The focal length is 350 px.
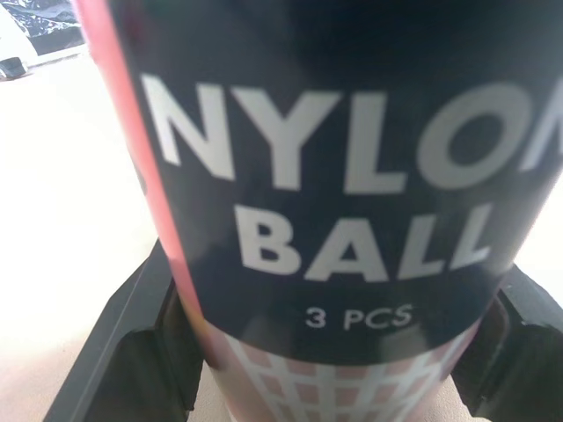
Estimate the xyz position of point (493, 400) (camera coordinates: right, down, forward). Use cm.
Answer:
(3.9, 3.5, 6.2)

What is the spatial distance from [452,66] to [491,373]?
2.19 inches

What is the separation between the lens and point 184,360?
0.064 m

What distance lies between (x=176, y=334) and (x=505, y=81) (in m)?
0.061

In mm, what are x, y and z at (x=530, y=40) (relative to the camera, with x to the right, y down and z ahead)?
(24, -16, 33)

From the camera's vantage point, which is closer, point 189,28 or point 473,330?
point 189,28

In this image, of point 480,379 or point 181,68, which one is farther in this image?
point 480,379

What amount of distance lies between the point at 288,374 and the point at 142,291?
1.16 inches

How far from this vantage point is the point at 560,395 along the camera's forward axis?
0.053m

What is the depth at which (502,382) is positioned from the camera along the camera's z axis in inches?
2.36

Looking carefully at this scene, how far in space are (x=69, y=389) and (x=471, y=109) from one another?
0.067m

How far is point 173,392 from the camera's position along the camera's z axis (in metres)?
0.063

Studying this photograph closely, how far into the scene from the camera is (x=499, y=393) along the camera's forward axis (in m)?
0.061

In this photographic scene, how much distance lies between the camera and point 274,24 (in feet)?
0.105

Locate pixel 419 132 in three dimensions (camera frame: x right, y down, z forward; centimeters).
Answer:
(1.5, -0.8, 3.6)

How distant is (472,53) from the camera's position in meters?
0.033

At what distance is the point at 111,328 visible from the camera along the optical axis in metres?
0.056

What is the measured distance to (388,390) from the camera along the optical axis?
5.7cm
